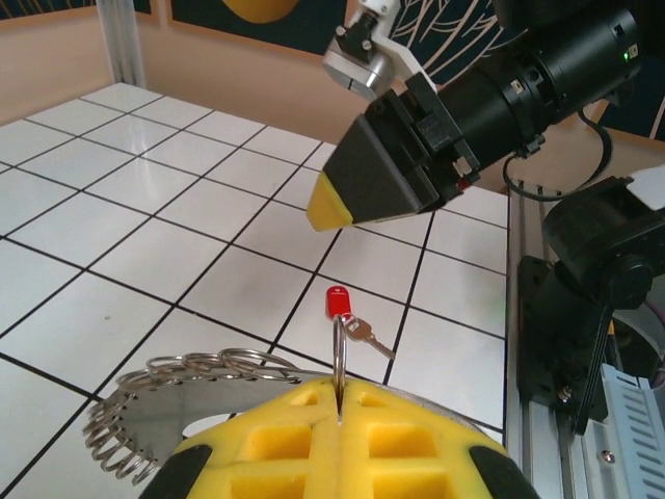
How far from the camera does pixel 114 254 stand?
0.413 metres

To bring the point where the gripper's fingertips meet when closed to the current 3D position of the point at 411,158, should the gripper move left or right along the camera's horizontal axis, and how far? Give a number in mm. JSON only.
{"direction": "right", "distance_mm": 42}

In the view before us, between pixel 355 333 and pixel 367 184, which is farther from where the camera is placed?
pixel 355 333

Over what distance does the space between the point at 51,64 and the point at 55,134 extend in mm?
169

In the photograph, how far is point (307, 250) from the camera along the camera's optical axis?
458mm

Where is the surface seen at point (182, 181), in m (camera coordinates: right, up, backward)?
(-0.190, 0.090, -0.526)

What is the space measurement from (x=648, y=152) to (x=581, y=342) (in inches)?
14.82

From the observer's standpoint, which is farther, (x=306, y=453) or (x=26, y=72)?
(x=26, y=72)

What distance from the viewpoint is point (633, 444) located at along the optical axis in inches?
12.97

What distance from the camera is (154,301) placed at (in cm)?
37.4

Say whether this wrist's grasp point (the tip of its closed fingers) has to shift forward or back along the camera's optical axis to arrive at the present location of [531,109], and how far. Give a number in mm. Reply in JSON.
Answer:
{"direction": "forward", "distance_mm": 127}

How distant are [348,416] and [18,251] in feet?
1.471

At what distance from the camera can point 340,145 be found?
0.223 m

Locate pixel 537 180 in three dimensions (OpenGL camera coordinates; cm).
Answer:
(33.3, 11.5, -65.6)

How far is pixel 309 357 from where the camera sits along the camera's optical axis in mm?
352

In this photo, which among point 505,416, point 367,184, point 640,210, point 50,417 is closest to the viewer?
point 367,184

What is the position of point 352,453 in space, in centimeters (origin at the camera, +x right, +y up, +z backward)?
(0.3, -3.1, -6.2)

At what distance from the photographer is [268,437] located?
72 mm

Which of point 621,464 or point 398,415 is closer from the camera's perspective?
point 398,415

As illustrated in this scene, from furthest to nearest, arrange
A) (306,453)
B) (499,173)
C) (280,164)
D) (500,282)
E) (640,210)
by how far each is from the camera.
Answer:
(499,173), (280,164), (500,282), (640,210), (306,453)

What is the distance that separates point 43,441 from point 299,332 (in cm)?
20.0

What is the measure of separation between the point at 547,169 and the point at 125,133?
2.117ft

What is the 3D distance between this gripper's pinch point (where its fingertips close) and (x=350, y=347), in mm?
277

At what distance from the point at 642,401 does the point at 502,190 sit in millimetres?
371

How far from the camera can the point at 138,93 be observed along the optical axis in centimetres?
71.3

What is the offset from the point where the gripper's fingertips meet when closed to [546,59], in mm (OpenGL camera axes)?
(110, 134, -117)

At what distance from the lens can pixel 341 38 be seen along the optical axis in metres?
0.249
